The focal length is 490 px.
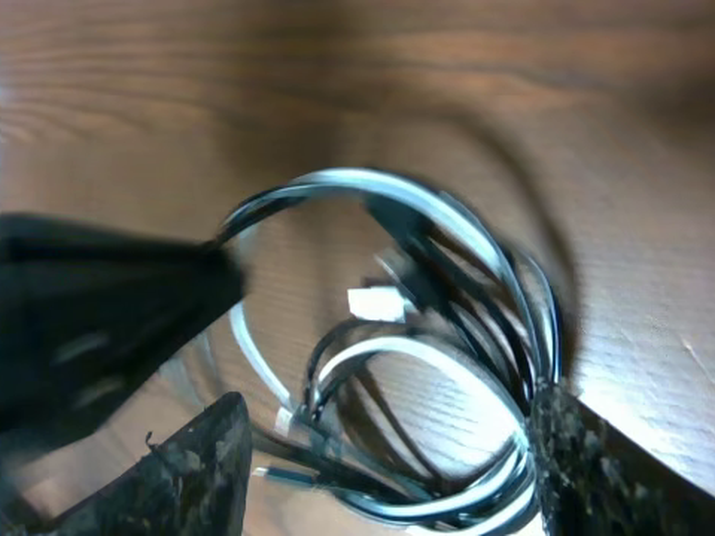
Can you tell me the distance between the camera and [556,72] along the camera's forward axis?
0.552 feet

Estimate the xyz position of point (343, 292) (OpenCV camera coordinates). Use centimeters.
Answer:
(-0.7, 1.2, 23.8)

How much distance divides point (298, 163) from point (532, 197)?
120 mm

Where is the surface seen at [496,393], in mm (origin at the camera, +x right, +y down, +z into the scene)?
(56, 50, 192)

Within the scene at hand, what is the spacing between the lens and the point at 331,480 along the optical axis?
25.4 cm

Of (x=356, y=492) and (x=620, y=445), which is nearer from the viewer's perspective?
(x=620, y=445)

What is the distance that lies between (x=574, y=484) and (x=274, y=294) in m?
0.205

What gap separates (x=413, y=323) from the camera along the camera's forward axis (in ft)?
0.706

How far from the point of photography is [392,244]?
217 mm

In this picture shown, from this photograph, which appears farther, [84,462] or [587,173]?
[84,462]

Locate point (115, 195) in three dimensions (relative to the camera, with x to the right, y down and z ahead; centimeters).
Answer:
(-17.3, -5.2, 35.3)

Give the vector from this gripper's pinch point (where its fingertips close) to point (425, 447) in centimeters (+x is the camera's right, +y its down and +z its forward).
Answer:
(2.7, 4.8, 12.5)

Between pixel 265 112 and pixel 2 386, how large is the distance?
17.6cm

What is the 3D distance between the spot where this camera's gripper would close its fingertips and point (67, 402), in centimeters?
10.5

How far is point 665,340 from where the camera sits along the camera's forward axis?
6.20 inches

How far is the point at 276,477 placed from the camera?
28.4cm

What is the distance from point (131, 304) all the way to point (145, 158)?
0.663 feet

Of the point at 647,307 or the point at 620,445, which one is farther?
the point at 647,307

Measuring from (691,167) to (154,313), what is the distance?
0.593 feet

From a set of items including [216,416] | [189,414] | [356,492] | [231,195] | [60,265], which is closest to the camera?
[216,416]

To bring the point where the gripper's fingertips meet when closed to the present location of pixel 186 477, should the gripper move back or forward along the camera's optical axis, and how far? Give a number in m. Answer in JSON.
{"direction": "back", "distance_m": 0.019}

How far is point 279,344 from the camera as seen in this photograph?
0.270 metres

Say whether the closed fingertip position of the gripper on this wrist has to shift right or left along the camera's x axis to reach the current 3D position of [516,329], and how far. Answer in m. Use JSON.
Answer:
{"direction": "right", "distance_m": 0.058}

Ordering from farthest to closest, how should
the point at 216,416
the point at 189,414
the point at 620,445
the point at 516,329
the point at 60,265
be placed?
the point at 189,414, the point at 516,329, the point at 60,265, the point at 216,416, the point at 620,445

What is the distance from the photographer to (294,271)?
0.256m

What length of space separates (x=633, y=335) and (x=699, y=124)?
72 mm

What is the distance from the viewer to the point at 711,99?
0.467 feet
